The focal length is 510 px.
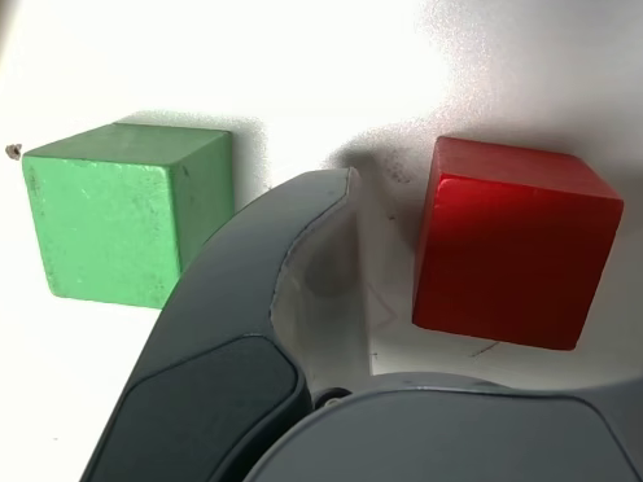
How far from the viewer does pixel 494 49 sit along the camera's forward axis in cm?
12.9

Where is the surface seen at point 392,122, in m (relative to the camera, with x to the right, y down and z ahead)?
(0.020, -0.034, 0.142)

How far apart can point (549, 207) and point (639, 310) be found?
0.241ft

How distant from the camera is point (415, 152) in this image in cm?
14.5

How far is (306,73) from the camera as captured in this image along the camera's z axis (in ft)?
0.464

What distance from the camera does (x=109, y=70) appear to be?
6.02 inches

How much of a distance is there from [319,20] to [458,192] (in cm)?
6.4

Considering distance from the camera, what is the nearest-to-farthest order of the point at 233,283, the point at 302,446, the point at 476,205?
1. the point at 302,446
2. the point at 233,283
3. the point at 476,205

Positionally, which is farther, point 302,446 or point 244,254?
point 244,254

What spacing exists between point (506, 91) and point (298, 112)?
0.058m

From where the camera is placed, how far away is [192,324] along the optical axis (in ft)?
0.264

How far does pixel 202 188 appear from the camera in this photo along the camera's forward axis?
13.8 centimetres

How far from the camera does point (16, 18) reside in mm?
152

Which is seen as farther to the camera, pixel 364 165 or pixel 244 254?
pixel 364 165

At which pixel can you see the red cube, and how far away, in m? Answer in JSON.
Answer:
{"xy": [519, 240], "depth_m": 0.109}

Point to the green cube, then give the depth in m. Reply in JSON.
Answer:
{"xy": [125, 213], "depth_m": 0.127}

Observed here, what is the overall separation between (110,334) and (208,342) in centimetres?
13.6

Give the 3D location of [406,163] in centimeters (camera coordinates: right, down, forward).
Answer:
(2.5, -2.3, 14.7)

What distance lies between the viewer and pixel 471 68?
5.21 inches
